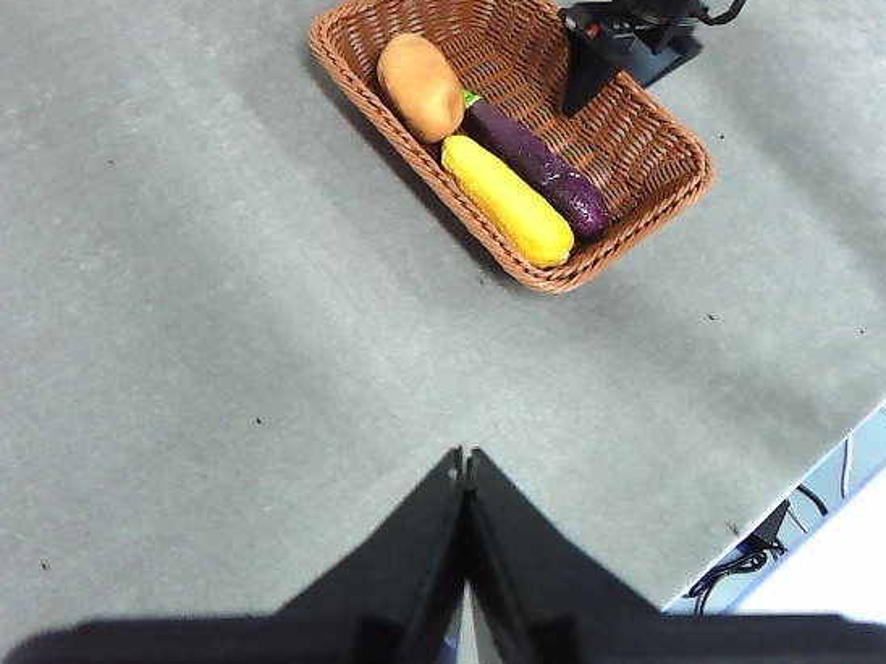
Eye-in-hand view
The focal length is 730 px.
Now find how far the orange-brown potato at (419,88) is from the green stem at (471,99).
0.049 m.

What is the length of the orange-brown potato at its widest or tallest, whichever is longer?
0.092 m.

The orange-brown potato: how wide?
0.056 m.

